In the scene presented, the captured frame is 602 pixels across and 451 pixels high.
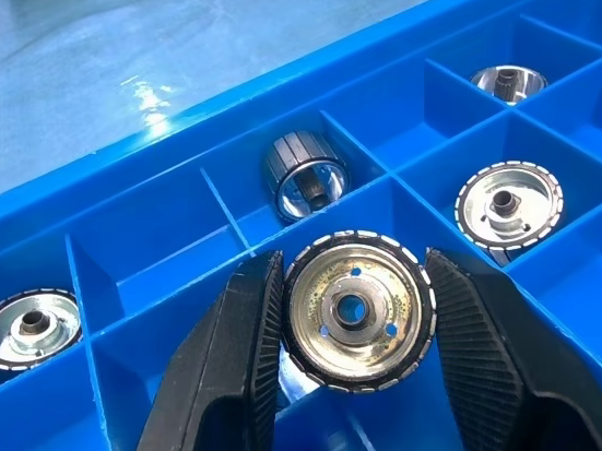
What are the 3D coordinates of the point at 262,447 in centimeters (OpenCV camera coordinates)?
(-0.6, 3.5, 6.8)

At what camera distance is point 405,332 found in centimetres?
9.3

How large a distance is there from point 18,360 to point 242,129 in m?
0.107

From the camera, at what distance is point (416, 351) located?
0.092m

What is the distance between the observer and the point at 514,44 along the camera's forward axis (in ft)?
0.662

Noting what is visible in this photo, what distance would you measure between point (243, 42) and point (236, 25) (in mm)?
28

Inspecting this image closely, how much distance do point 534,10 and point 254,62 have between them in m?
0.178

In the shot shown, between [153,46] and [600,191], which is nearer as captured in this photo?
[600,191]

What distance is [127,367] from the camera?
0.138 m

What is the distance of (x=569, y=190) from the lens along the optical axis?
0.155 metres

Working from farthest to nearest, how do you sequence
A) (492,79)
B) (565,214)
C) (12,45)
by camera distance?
(12,45) → (492,79) → (565,214)

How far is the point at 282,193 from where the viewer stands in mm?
164

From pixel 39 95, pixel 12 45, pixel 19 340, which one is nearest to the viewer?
pixel 19 340

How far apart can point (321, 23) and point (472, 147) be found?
208 millimetres

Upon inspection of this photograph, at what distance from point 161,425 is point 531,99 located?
0.165 m

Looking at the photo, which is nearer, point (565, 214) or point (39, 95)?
point (565, 214)

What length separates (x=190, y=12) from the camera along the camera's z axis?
365mm

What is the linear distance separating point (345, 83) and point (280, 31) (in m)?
0.177

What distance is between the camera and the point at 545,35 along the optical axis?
190 millimetres

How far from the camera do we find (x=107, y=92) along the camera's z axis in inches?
12.08

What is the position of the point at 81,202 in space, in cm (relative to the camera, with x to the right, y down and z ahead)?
(-7.7, -0.8, 14.9)

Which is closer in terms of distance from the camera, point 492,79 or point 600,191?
point 600,191

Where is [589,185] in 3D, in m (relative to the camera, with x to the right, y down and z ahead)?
(0.101, -0.014, 0.149)
